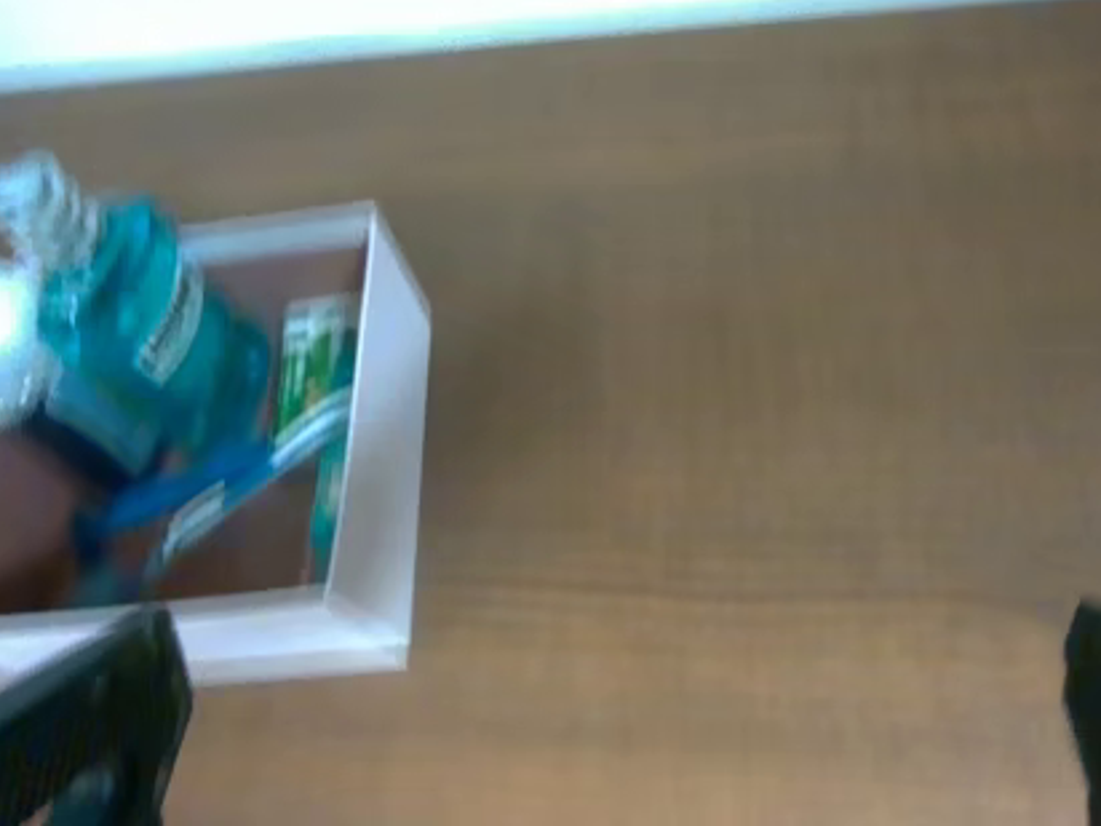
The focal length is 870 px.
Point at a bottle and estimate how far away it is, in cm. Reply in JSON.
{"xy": [137, 322], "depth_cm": 38.3}
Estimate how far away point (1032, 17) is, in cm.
57.4
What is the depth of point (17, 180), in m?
0.342
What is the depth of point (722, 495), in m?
0.414
